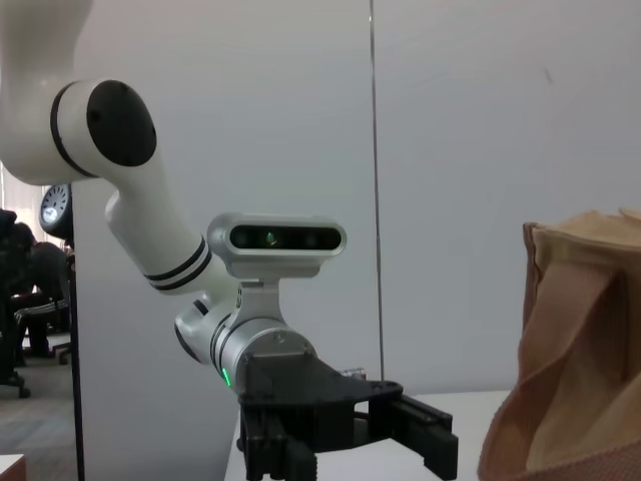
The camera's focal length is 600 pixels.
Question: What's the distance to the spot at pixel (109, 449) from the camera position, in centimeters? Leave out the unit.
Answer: 79

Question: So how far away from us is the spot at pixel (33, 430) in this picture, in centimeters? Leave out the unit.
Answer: 199

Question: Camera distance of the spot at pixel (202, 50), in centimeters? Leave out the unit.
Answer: 80

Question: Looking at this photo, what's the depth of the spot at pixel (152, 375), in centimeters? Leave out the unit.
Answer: 80

